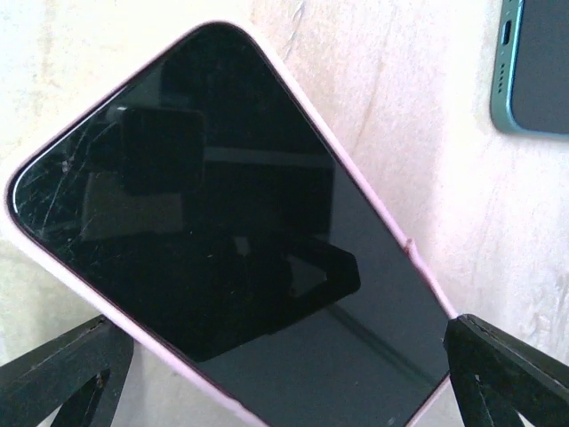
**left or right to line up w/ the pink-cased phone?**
Left

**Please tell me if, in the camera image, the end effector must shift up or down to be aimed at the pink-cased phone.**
Up

